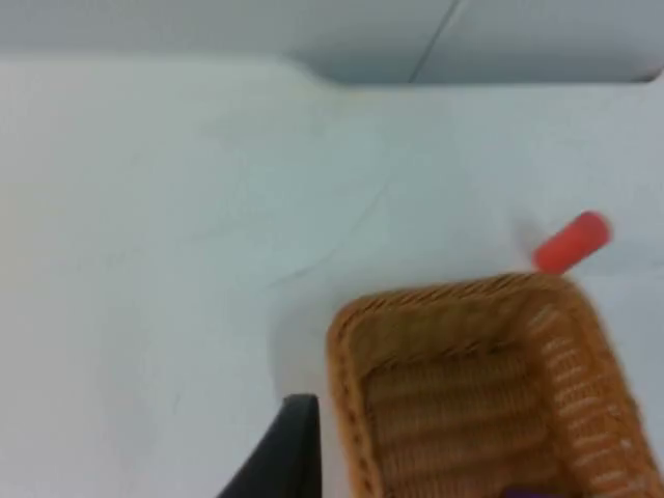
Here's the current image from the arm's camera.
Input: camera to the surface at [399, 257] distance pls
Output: Approximately 49.6 centimetres
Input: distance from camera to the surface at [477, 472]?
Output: Approximately 43.7 centimetres
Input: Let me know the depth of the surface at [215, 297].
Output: Approximately 44.8 centimetres
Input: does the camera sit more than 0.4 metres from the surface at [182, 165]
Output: Yes
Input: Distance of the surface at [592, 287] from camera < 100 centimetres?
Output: Yes
